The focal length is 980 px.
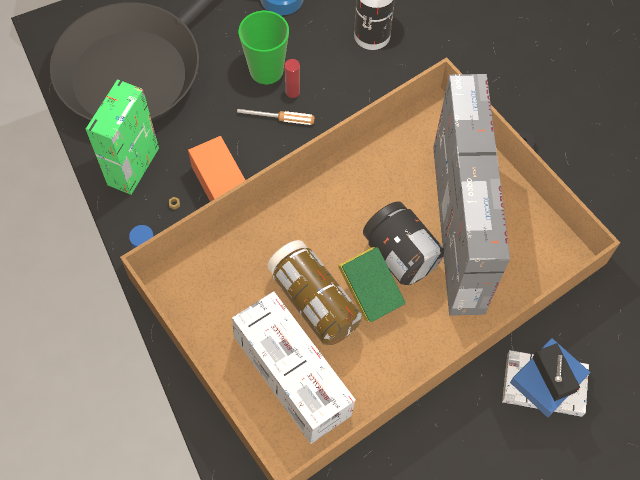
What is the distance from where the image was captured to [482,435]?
4.482ft

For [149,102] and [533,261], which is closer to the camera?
[533,261]

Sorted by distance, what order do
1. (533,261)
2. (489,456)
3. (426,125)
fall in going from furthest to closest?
(426,125) → (533,261) → (489,456)

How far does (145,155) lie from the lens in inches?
59.74

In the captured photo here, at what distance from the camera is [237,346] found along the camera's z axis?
1.416m

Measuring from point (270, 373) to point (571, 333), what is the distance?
45.0cm

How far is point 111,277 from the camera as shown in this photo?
85.46 inches

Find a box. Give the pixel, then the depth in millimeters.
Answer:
(549, 372), 1328 millimeters

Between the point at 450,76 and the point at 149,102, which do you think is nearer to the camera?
the point at 450,76

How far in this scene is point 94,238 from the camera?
221.2 centimetres

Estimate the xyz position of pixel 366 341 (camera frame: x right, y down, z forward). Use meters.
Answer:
(0.068, 0.148, 1.421)

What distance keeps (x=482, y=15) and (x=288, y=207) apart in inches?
19.62

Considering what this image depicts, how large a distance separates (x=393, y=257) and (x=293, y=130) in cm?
30.3

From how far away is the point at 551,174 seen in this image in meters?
1.462

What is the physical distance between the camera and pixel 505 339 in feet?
4.683

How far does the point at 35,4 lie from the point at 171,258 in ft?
4.261

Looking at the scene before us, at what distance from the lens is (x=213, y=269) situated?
1.468 meters

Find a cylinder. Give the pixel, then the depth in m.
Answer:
(292,78), 1.554 m

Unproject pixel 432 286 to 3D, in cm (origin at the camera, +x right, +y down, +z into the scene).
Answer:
(16.8, 6.9, 145.9)
